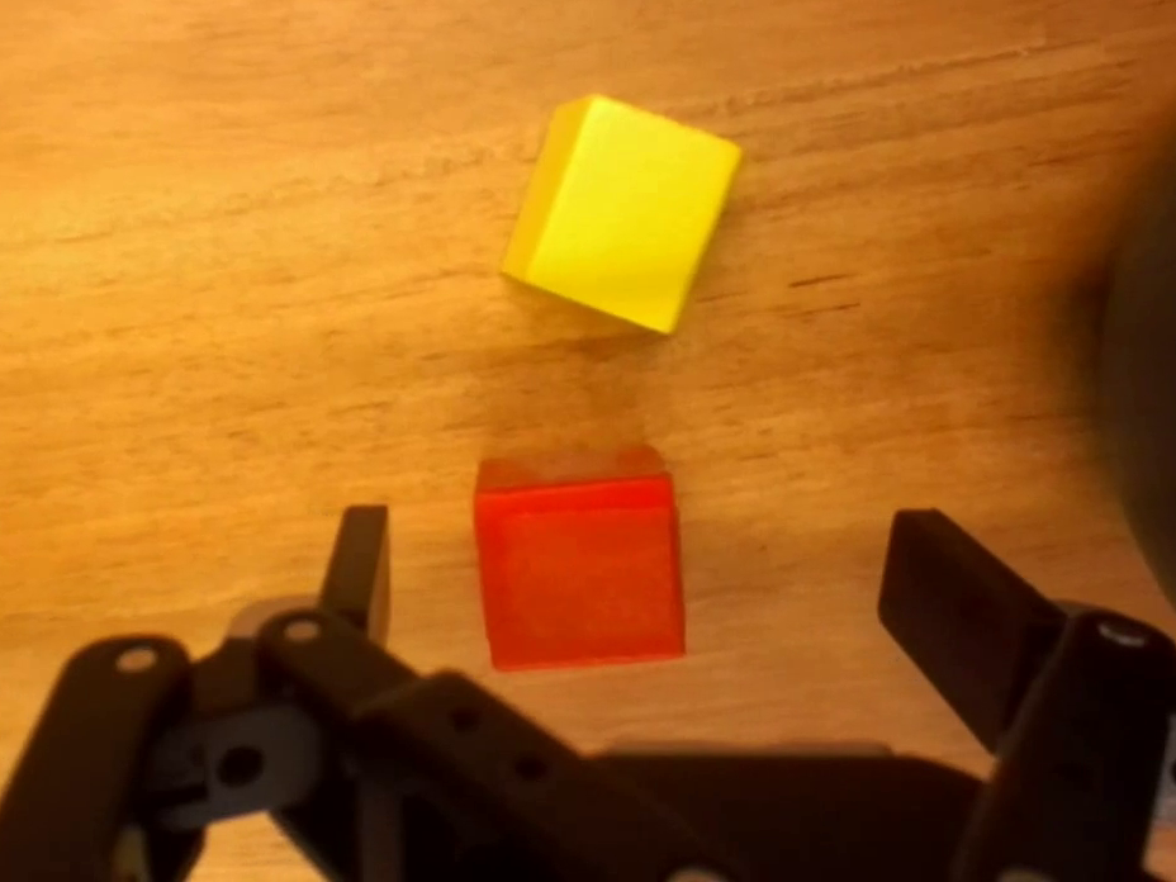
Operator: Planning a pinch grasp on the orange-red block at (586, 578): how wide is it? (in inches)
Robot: 1.4
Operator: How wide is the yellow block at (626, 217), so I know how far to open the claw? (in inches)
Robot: 1.4
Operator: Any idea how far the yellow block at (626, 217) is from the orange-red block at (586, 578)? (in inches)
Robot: 2.6
